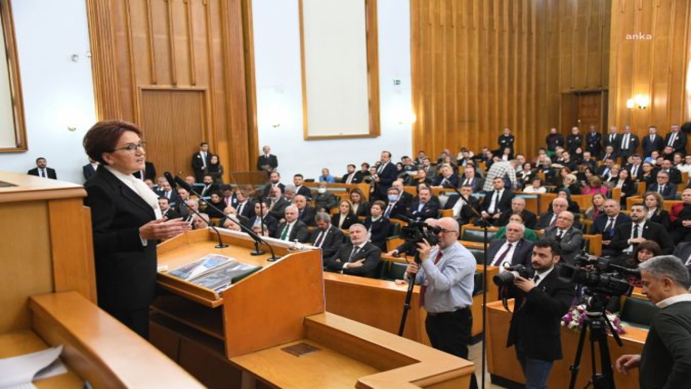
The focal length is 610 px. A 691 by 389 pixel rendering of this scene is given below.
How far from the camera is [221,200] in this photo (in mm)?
10227

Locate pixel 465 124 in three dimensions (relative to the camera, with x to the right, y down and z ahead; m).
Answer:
(3.49, -2.03, 17.78)

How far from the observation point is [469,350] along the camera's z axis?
515 cm

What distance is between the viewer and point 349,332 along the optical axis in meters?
2.39

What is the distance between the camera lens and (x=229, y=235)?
317cm

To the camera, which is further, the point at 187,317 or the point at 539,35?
the point at 539,35

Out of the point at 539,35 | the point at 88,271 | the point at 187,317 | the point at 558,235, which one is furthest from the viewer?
the point at 539,35

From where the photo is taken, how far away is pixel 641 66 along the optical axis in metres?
15.5

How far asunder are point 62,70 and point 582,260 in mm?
10697

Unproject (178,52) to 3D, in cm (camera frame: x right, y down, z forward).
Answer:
(-343, -291, 1259)

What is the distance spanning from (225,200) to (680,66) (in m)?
11.8

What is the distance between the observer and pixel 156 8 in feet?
40.2

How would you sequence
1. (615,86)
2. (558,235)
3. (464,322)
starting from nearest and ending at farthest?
(464,322) < (558,235) < (615,86)

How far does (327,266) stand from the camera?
21.0 feet

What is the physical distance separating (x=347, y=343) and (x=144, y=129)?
1087 cm

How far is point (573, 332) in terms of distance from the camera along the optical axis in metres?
4.02

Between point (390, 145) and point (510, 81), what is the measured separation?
17.1 feet

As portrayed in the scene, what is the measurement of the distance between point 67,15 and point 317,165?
6.22 meters

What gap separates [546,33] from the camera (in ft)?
63.2

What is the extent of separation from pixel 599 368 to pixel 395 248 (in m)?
3.25

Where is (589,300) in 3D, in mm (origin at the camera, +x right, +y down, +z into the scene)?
(1233, 533, 3092)

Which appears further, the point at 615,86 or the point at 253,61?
the point at 615,86
